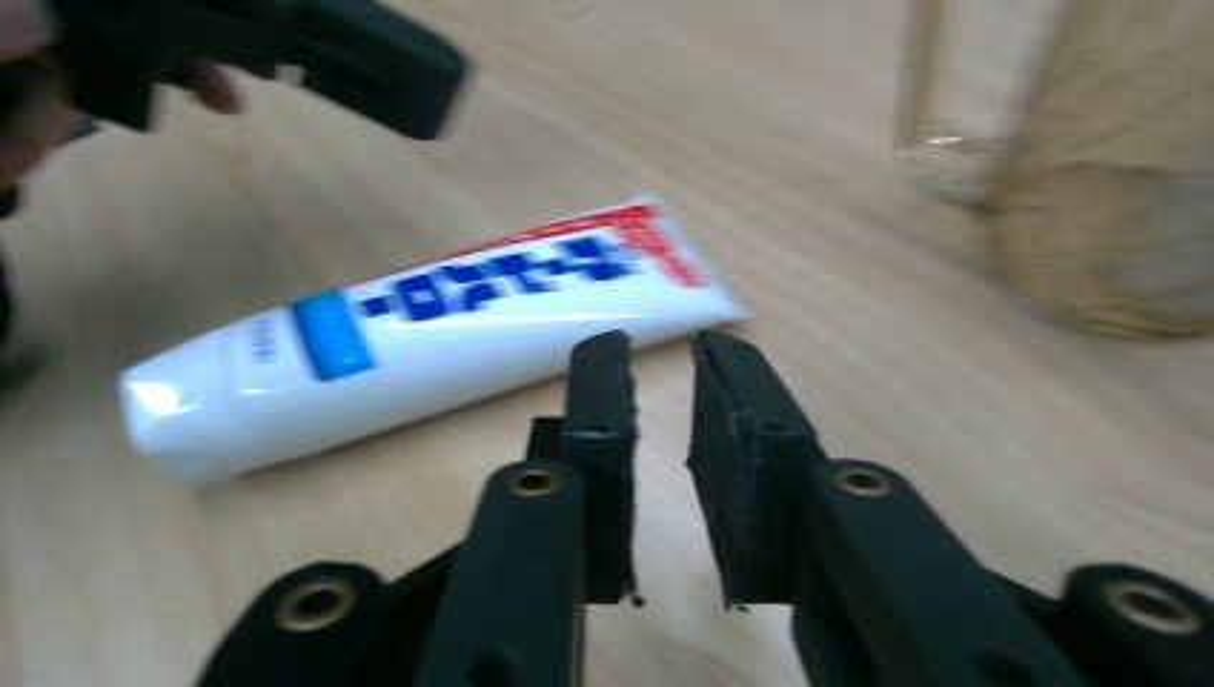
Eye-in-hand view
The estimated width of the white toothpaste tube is 0.04 metres.
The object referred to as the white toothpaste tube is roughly 0.16 metres long.
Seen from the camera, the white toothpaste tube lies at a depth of 0.16 metres.
